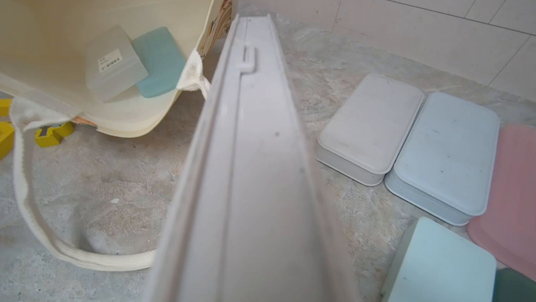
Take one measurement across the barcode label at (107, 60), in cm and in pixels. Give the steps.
Real size ≈ 3.0 cm
Edges: (98, 66), (120, 54)
Size in pixels = √((120 − 98)² + (66 − 54)²) = 25 px
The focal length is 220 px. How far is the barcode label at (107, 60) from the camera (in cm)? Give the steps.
Distance = focal length × real size / size in pixels = 220 × 3.0 / 25 = 26.4 cm
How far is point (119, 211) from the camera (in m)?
0.245
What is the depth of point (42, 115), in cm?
16.3
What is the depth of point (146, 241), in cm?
22.5
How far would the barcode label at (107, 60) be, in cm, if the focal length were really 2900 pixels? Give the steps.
Distance = focal length × real size / size in pixels = 2900 × 3.0 / 25 = 348.0 cm
